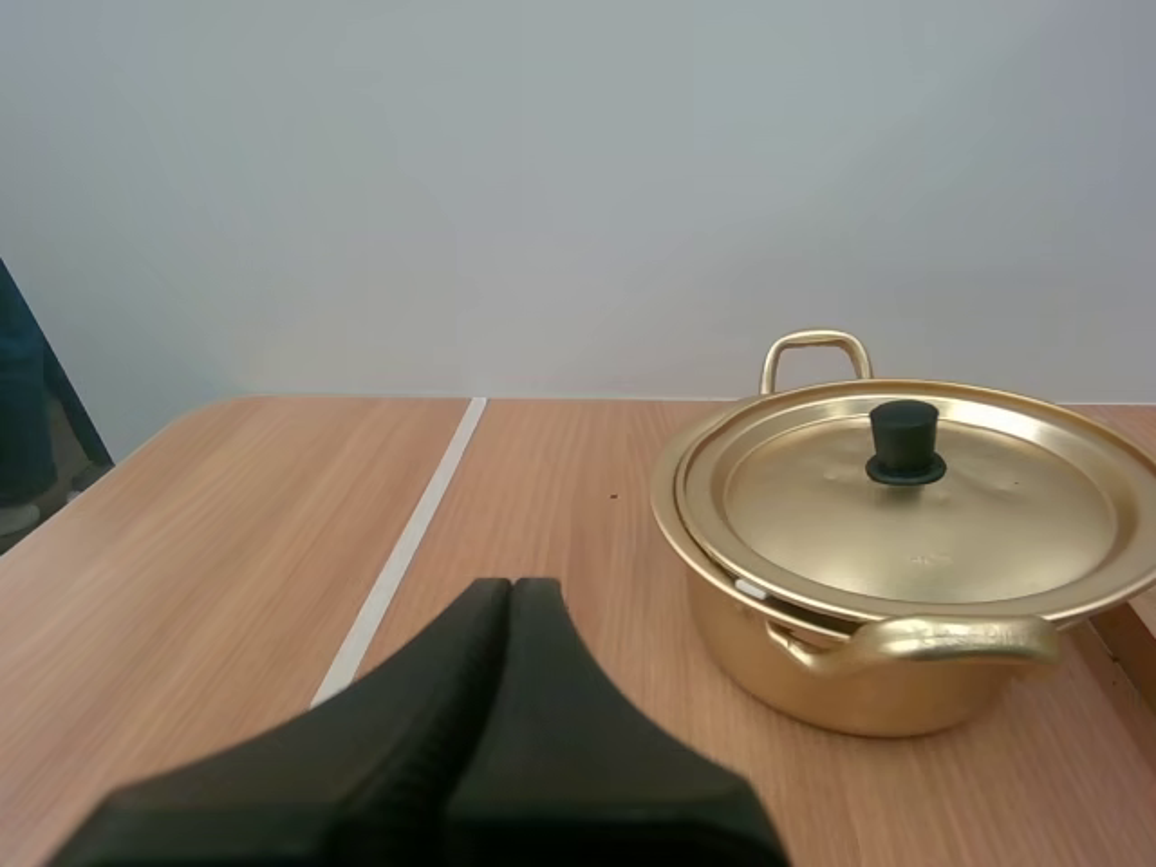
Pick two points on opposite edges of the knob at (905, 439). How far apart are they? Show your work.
Real size: about 3.2 cm
Endpoints: (905, 400), (905, 484)
Size in pixels = 484 - 400 = 84 px
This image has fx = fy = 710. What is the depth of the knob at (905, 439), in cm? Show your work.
Distance from the camera = focal length * real size / size in pixels = 710 * 3.2 / 84 = 27.0 cm
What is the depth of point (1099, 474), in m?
0.252
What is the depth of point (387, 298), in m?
0.472
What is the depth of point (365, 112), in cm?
40.8
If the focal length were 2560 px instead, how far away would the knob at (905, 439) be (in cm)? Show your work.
Distance from the camera = focal length * real size / size in pixels = 2560 * 3.2 / 84 = 97.5 cm
